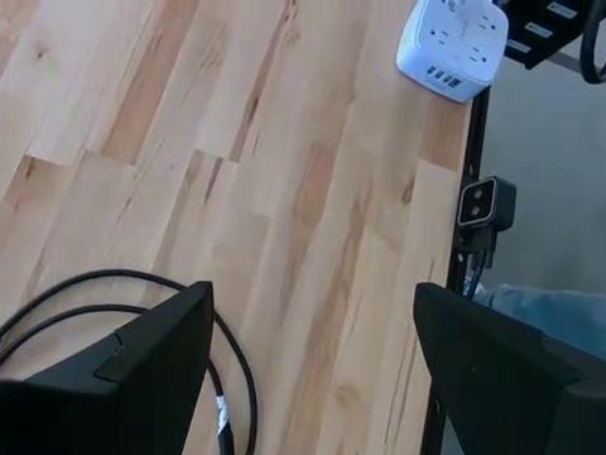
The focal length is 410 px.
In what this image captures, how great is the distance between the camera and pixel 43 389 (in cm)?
3.9

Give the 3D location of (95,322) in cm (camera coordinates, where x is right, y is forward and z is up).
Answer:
(-16.7, 31.7, -7.7)

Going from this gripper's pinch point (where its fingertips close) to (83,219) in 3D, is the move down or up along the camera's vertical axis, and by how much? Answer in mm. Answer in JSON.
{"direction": "up", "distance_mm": 27}

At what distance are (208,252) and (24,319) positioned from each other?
0.499ft

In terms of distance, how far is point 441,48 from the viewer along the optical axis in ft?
1.41

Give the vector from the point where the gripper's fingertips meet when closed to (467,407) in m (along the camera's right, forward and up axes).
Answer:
(0.030, -0.025, -0.017)

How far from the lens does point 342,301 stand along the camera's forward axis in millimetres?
381

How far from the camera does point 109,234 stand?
0.33 metres

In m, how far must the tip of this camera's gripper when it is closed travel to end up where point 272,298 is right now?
0.26

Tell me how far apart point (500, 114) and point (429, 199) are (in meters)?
1.31

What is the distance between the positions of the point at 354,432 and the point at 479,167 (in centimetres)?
30.4

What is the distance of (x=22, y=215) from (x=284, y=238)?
221 millimetres

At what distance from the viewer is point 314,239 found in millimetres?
387

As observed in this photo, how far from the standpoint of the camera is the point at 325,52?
436 mm

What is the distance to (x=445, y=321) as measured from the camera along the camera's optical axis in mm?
93

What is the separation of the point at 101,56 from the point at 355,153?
258 mm

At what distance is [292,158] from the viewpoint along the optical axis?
39.8 cm

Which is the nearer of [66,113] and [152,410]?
[152,410]

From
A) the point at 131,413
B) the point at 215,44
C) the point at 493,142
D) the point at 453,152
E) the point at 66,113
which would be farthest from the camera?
the point at 493,142

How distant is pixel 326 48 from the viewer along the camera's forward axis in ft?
1.43

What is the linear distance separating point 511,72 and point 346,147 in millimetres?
1496

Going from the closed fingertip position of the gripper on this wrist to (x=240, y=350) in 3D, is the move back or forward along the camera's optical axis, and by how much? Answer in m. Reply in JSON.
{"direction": "forward", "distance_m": 0.234}

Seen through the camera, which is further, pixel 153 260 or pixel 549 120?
pixel 549 120

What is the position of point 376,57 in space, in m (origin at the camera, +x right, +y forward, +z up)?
(0.080, 0.453, 0.186)

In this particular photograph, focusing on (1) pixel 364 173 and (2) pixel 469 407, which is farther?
(1) pixel 364 173

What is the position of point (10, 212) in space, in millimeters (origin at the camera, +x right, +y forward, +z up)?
(-238, 316, 12)

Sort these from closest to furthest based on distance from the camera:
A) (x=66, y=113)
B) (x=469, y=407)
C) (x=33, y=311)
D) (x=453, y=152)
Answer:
(x=469, y=407) < (x=33, y=311) < (x=66, y=113) < (x=453, y=152)
